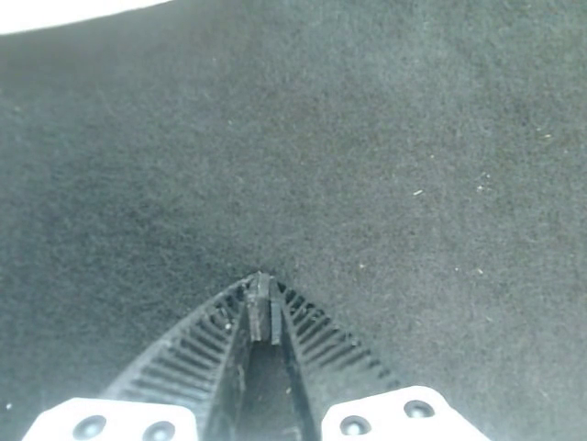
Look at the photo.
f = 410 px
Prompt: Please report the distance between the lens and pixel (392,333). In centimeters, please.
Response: about 13.2 cm

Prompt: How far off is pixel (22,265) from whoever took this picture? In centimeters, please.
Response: about 12.6 cm

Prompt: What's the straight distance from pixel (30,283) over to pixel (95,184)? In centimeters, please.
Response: about 3.6 cm

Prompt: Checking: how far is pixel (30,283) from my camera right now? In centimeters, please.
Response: about 12.6 cm

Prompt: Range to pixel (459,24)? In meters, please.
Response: about 0.127 m

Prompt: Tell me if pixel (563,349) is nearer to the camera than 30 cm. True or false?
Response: true

